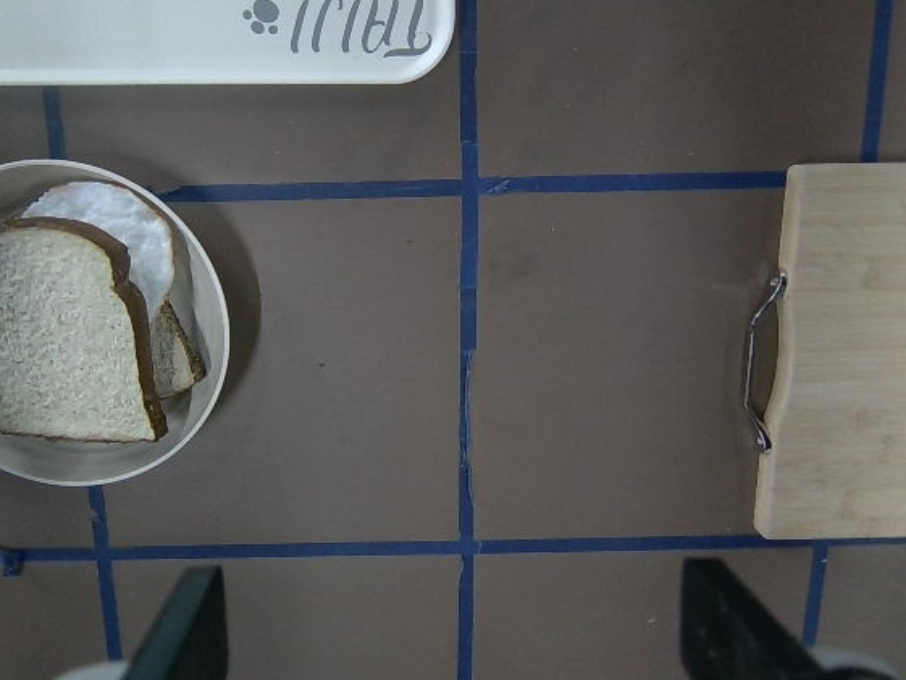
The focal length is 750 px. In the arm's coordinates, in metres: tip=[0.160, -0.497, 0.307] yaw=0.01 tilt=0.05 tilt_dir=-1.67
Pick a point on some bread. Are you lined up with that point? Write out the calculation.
Bread: pixel (60, 317)
Going straight down, the gripper lands at: (415, 321)
Gap right in the picture ~ -0.206 m
Gap up in the picture ~ 0.013 m
Picture right, in the arm's axes = (cos(yaw), sin(yaw)) = (cos(0.01), sin(0.01)) = (1.000, 0.010)
Picture up, in the arm's axes = (-sin(yaw), cos(yaw)) = (-0.010, 1.000)
Move = gap right * picture right + gap up * picture up = -0.206 * (1.000, 0.010) + 0.013 * (-0.010, 1.000) = (-0.206, 0.011) m
Goal = tip + move = (0.160, -0.497) + (-0.206, 0.011) = (-0.046, -0.486) m
Length of the move = sqrt((-0.206)**2 + 0.011**2) = 0.206 m
Lined up (within 0.02 m)? 0.206 >= 0.02, so no
